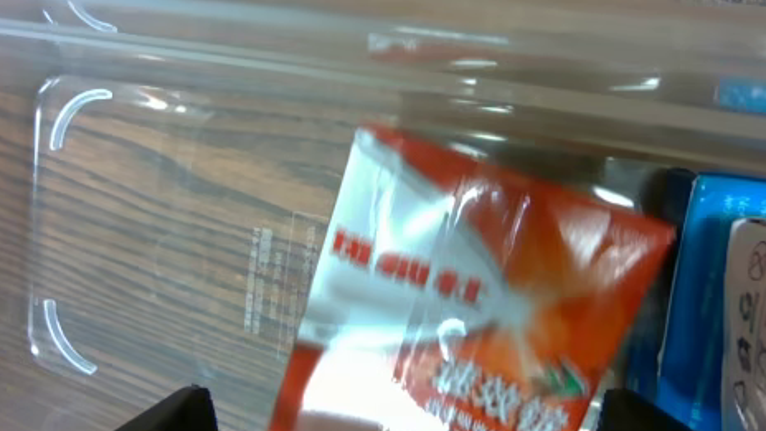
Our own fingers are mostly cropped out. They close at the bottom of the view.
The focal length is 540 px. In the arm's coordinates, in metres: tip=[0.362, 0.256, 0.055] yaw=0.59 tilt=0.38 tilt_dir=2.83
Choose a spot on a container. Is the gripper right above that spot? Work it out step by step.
Container: at (126, 94)
Going straight down, the gripper lands at: (421, 371)
Gap right in the picture ~ -0.109 m
Gap up in the picture ~ 0.066 m
Picture right, in the arm's axes = (cos(yaw), sin(yaw)) = (cos(0.59), sin(0.59)) = (0.831, 0.556)
Picture up, in the arm's axes = (-sin(yaw), cos(yaw)) = (-0.556, 0.831)
Move = gap right * picture right + gap up * picture up = -0.109 * (0.831, 0.556) + 0.066 * (-0.556, 0.831) = (-0.127, -0.006) m
New position = tip + move = (0.362, 0.256) + (-0.127, -0.006) = (0.235, 0.250) m
Length of the move = sqrt((-0.127)**2 + (-0.006)**2) = 0.127 m
Lined up (within 0.02 m)? 0.127 >= 0.02, so no
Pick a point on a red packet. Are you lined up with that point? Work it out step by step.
Red packet: at (486, 274)
Going straight down, the gripper lands at: (421, 371)
Gap right in the picture ~ 0.013 m
Gap up in the picture ~ 0.021 m
Picture right, in the arm's axes = (cos(yaw), sin(yaw)) = (cos(0.59), sin(0.59)) = (0.831, 0.556)
Picture up, in the arm's axes = (-sin(yaw), cos(yaw)) = (-0.556, 0.831)
Move = gap right * picture right + gap up * picture up = 0.013 * (0.831, 0.556) + 0.021 * (-0.556, 0.831) = (-0.001, 0.025) m
New position = tip + move = (0.362, 0.256) + (-0.001, 0.025) = (0.361, 0.281) m
Length of the move = sqrt((-0.001)**2 + 0.025**2) = 0.025 m
Lined up (within 0.02 m)? 0.025 >= 0.02, so no
